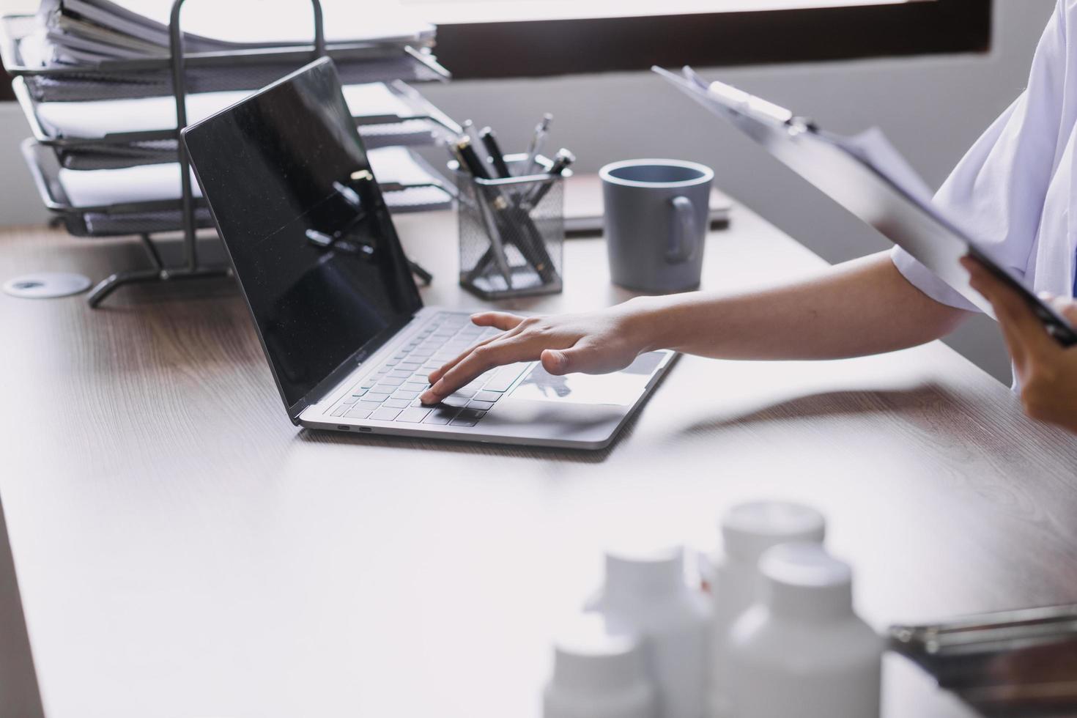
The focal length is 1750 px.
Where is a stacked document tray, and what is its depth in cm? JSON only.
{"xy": [162, 192], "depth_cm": 142.8}
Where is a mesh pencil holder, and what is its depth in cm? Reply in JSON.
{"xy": [511, 231], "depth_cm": 140.4}
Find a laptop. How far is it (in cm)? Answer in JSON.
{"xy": [368, 286], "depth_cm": 129.5}
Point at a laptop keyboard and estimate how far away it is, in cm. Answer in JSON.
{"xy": [414, 373], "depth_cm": 122.7}
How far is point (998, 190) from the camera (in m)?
1.256
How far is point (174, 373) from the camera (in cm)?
125.2
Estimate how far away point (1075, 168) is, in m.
1.214
